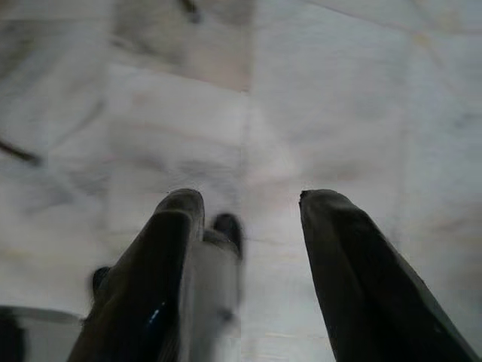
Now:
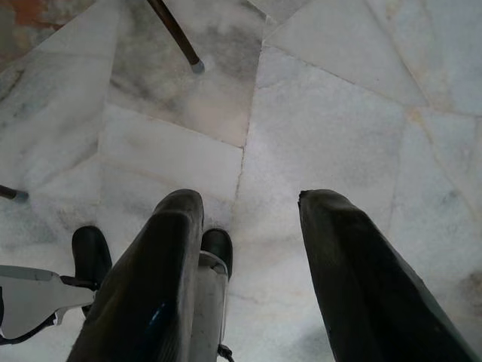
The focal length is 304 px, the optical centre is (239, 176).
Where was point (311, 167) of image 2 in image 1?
[317, 103]
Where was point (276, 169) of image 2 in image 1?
[281, 108]
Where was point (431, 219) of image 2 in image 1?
[447, 144]
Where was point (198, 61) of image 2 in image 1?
[195, 10]
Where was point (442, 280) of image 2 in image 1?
[464, 205]
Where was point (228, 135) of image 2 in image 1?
[231, 80]
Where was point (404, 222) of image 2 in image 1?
[418, 150]
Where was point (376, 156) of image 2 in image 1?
[382, 86]
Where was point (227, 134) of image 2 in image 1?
[229, 79]
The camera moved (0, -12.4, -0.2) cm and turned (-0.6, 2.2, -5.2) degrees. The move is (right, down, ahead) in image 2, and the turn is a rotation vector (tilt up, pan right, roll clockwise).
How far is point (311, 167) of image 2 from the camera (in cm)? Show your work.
In image 1: (317, 103)
Lens distortion: small
Without the rotation = (317, 103) rotated by (0.6, -2.2, 5.2) degrees = (311, 107)
Shift in y = 107 − 167 = -60 px
Pixels from centre = 107 − 176 = -69 px
Depth = (focal length × move down − pixels from centre × move ahead) ÷ shift = (304 × (-12.4) − (-69) × (-0.2)) ÷ (-60) = (-3769.6 − 13.8) ÷ (-60) = -3783.4 ÷ (-60) = 63.1 cm
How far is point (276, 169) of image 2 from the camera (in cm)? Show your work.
In image 1: (281, 108)
Lens distortion: small
Without the rotation = (281, 108) rotated by (0.6, -2.2, 5.2) degrees = (275, 109)
Shift in y = 109 − 169 = -60 px
Pixels from centre = 109 − 176 = -67 px
Depth = (focal length × move down − pixels from centre × move ahead) ÷ shift = (304 × (-12.4) − (-67) × (-0.2)) ÷ (-60) = (-3769.6 − 13.4) ÷ (-60) = -3783 ÷ (-60) = 63.0 cm
